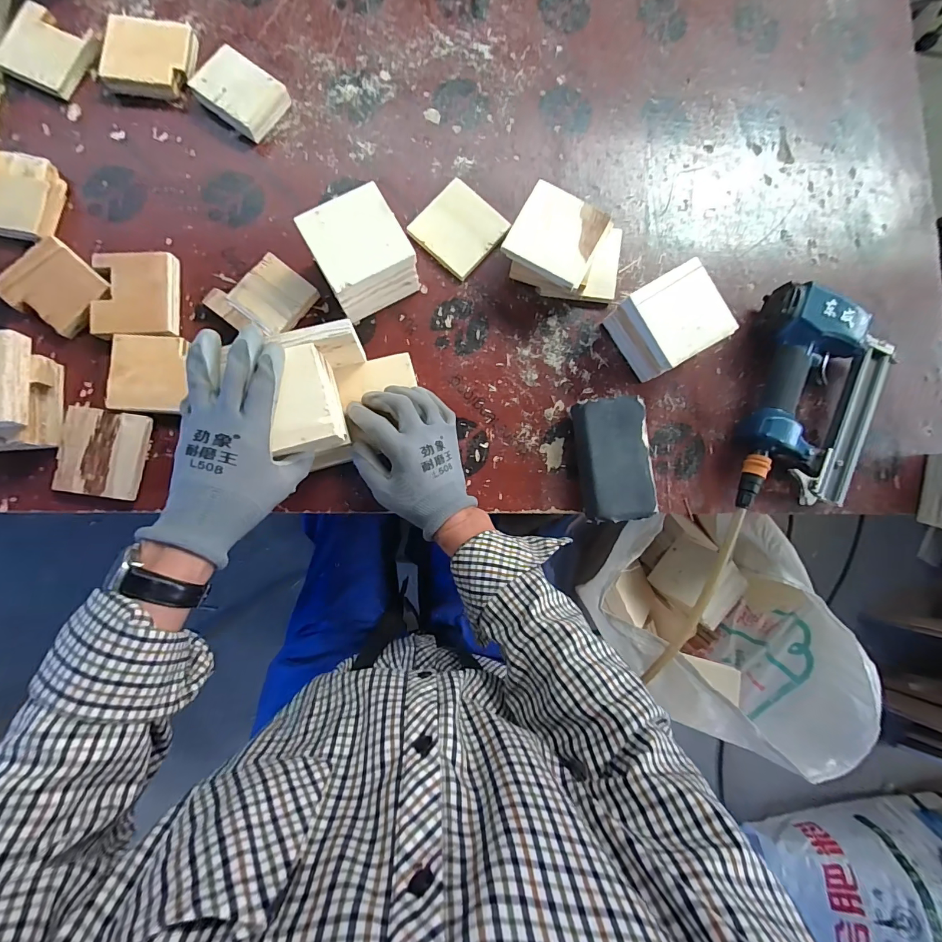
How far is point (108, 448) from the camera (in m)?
0.44
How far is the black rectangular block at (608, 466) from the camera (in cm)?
48.2
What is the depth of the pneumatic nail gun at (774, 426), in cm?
49.8
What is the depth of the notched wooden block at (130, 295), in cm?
46.5
